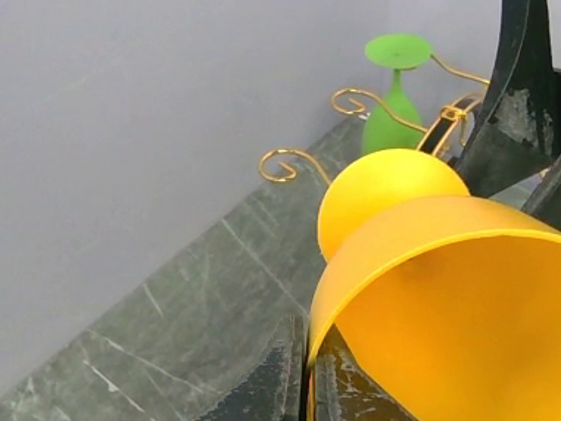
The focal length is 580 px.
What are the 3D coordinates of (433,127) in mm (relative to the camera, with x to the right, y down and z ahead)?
(136, -73, 510)

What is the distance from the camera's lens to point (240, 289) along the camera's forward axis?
75.8 cm

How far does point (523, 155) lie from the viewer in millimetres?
302

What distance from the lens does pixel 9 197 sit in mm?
572

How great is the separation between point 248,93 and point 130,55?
0.20 m

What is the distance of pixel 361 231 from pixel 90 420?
0.59 metres

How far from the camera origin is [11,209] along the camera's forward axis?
0.58 metres

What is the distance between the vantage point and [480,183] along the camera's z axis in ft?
0.98

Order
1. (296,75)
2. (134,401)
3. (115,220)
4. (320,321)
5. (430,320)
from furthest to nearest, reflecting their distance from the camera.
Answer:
(296,75), (115,220), (134,401), (430,320), (320,321)

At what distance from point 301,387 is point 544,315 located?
0.10 metres

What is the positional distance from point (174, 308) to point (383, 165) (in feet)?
1.75

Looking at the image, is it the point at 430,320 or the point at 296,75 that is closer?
the point at 430,320

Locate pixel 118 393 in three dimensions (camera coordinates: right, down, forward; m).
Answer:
(-0.187, 0.212, 0.661)

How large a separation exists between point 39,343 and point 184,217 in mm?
239

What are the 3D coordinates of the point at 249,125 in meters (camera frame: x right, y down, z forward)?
(-0.042, -0.116, 0.815)

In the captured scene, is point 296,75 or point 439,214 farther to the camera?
point 296,75

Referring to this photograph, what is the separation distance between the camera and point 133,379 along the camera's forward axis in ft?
2.21

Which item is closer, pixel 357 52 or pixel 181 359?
pixel 181 359

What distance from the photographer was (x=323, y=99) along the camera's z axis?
91.8 cm

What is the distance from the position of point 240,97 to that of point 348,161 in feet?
0.76

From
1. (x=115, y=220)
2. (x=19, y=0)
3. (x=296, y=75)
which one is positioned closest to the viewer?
(x=19, y=0)

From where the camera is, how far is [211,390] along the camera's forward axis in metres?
0.66

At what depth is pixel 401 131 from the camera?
70.4cm
